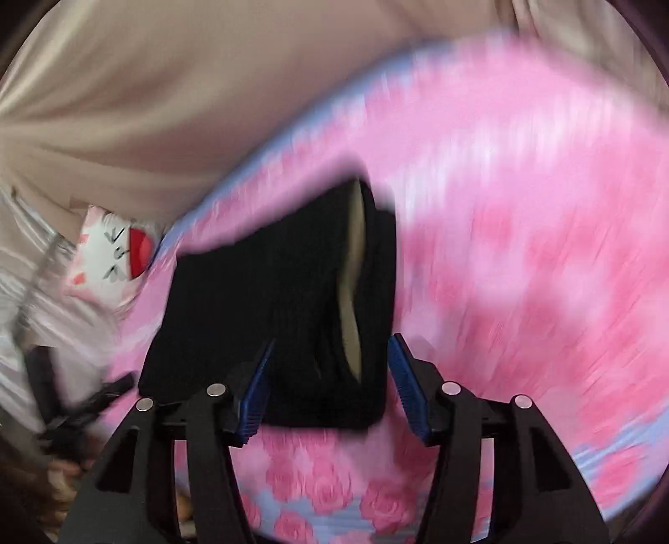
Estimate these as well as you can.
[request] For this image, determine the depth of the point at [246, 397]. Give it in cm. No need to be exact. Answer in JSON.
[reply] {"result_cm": 8}
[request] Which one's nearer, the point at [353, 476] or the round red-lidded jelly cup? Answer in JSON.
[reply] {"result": null}
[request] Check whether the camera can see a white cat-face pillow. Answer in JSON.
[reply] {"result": true}
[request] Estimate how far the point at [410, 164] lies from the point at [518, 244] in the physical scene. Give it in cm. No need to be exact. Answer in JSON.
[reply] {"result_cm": 15}
